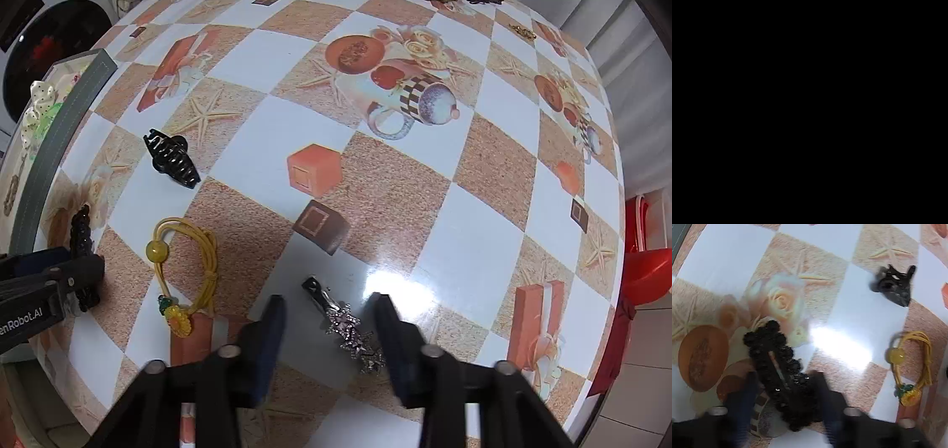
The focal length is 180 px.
What's the distance from my viewpoint to point (738, 253) in mm? Spell it out.
One hundred twenty-three millimetres.

Which is closer: the black beaded hair clip at (781, 377), point (917, 334)?
The black beaded hair clip at (781, 377).

Give me the direct distance from point (738, 253) to the black beaded hair clip at (781, 377). I need it in mm. Spell it out.
Ninety-nine millimetres.

How far do you reckon point (852, 296) is from point (917, 334) in mm? Spell it out.
Sixty-nine millimetres.

Q: distance between point (722, 341) and point (718, 291) in mm? Spell it out.
Thirty-eight millimetres.

